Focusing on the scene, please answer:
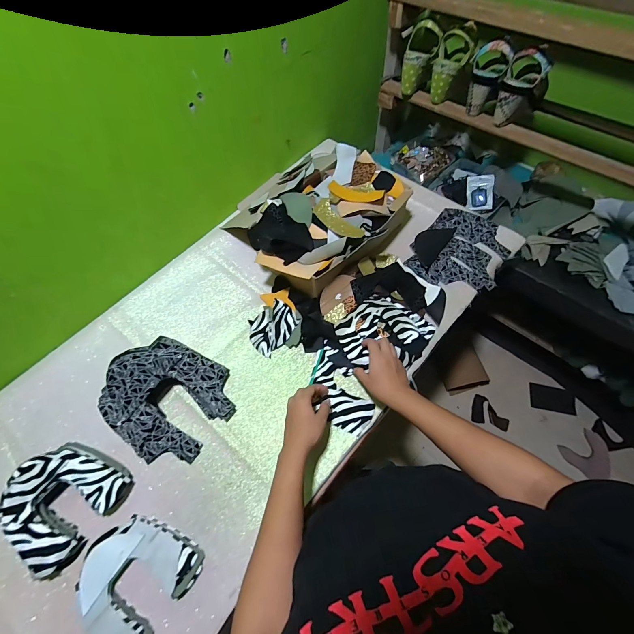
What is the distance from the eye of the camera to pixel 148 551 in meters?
0.468

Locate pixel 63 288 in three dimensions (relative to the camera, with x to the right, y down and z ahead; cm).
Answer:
(-50.7, -5.6, 61.1)

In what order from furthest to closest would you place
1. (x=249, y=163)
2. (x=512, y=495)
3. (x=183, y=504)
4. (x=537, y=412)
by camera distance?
(x=537, y=412) > (x=249, y=163) > (x=183, y=504) > (x=512, y=495)

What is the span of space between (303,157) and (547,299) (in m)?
0.786

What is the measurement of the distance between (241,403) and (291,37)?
759mm

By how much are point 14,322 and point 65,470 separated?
294 millimetres

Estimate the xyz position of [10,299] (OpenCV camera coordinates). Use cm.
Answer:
(-55.0, -3.2, 54.8)

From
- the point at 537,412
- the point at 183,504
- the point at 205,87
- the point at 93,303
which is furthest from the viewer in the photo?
the point at 537,412

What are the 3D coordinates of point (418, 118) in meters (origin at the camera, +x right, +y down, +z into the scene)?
(0.380, -0.743, 1.142)

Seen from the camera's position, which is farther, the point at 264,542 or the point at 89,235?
the point at 89,235

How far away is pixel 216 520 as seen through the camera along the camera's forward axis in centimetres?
50.5

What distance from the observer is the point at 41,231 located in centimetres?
54.3

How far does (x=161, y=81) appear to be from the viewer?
1.723ft

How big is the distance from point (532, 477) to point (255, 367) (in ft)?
1.531

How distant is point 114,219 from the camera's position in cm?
63.1

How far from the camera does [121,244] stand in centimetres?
66.4

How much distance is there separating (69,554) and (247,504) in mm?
269

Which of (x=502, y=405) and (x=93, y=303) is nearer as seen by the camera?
(x=93, y=303)

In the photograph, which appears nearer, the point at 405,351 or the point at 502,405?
the point at 405,351

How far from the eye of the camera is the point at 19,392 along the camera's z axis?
2.013ft

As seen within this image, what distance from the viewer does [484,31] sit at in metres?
0.685

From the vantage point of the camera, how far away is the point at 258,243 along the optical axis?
1.990 feet

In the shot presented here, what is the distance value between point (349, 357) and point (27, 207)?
0.617m
